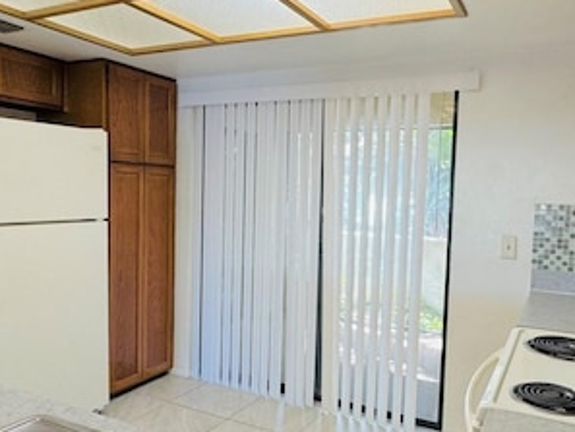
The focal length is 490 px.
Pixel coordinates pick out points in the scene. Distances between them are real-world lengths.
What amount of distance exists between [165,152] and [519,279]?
8.19 ft

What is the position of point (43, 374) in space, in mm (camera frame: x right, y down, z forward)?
(-1284, 854, 2759)

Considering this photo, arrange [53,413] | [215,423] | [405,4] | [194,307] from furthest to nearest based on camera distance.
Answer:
[194,307]
[215,423]
[405,4]
[53,413]

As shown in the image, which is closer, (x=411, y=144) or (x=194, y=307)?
(x=411, y=144)

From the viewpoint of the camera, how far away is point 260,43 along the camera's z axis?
2.56 metres

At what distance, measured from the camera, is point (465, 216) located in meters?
2.72

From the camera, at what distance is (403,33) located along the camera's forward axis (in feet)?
7.58

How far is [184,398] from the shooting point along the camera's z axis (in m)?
3.37

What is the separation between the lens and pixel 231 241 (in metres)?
3.51

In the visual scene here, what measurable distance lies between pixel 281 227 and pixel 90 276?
1.19 m

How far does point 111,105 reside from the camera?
3.16m

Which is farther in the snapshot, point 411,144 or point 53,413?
point 411,144

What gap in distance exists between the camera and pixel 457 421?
9.01 ft

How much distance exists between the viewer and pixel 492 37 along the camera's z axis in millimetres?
2313

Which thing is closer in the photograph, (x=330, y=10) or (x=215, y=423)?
(x=330, y=10)

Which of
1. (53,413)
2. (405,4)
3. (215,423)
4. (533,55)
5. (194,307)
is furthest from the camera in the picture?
(194,307)

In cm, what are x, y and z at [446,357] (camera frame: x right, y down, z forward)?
(95, 83, 279)

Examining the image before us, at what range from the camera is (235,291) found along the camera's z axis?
138 inches

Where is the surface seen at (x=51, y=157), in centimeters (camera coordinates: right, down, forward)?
(-124, -31, 277)

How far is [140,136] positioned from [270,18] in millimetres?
1515

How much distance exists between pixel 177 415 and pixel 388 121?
224 centimetres

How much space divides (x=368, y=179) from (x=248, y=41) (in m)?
1.04

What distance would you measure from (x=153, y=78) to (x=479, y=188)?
2.24m
